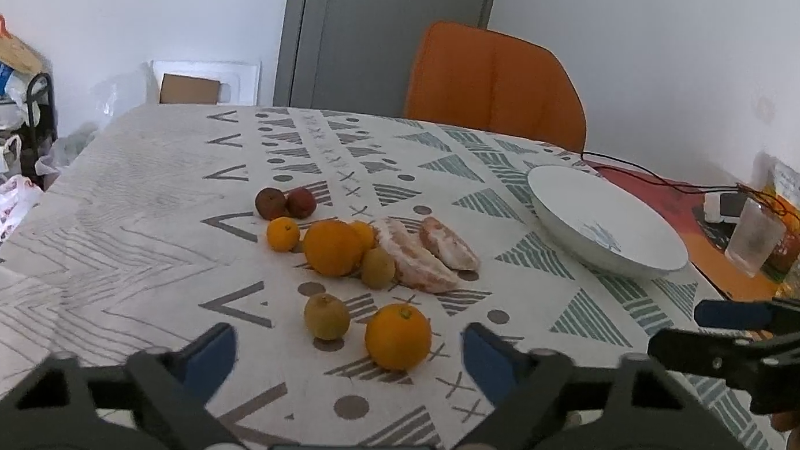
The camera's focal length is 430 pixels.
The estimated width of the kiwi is 28 mm.
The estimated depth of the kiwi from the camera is 243 mm.
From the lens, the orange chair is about 912 mm away.
